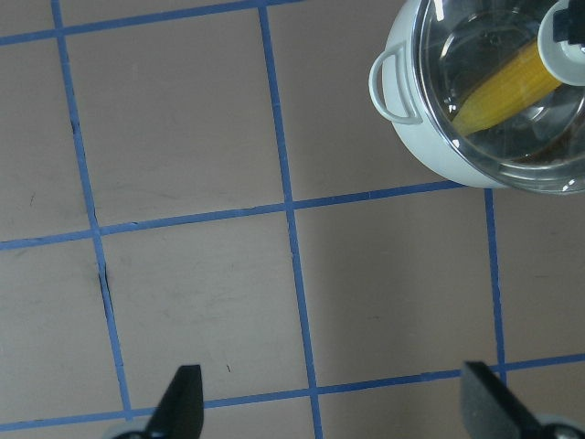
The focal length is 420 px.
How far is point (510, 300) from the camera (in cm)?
52.2
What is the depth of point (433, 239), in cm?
51.6
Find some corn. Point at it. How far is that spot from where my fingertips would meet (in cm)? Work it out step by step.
Where the fingertips would meet: pixel (327, 372), depth ~ 16.0 cm
Corn: pixel (523, 81), depth ~ 40.8 cm
Forward = object depth - fingertip depth = 40.8 - 16.0 = 24.8 cm
Right of the fingertips ~ 20.8 cm
Down from the fingertips ~ -19.1 cm
Distance = sqrt(forward**2 + right**2 + down**2) = sqrt(24.8**2 + 20.8**2 + (-19.1)**2) = 37.6 cm
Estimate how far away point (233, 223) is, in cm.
51.6
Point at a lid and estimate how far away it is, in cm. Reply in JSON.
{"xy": [508, 112], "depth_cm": 41.9}
